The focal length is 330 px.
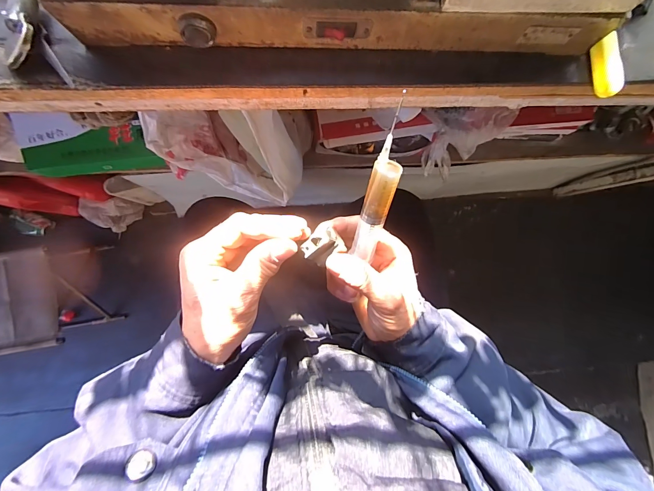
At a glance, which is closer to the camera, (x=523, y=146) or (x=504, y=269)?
(x=523, y=146)

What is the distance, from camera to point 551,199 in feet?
3.774

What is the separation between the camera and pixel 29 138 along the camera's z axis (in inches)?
20.91

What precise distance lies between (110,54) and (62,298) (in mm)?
815

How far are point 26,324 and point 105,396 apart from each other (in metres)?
0.722

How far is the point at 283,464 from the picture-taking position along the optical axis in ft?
0.641

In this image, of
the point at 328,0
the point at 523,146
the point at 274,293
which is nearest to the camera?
the point at 328,0

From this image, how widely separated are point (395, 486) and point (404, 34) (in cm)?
32.9

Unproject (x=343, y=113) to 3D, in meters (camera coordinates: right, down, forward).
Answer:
(0.031, -0.245, 0.610)

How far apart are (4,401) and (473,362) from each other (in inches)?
51.74

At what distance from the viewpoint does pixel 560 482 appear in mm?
241

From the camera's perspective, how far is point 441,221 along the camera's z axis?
1.145 meters

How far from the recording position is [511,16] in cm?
26.1

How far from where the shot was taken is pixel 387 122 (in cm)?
61.6

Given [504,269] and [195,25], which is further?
[504,269]

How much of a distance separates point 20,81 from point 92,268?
0.824 meters

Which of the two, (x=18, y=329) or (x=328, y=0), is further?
(x=18, y=329)

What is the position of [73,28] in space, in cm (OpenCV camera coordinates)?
(-19.9, -17.1, 25.5)

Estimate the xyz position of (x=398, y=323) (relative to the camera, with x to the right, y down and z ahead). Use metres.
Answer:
(0.061, 0.067, 0.283)

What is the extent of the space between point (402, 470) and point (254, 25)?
13.14 inches

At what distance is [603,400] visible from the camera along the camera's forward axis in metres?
1.051

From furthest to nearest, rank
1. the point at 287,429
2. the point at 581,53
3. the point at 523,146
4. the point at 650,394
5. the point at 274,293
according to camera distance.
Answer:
1. the point at 650,394
2. the point at 523,146
3. the point at 274,293
4. the point at 581,53
5. the point at 287,429

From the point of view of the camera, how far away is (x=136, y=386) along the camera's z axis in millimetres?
269
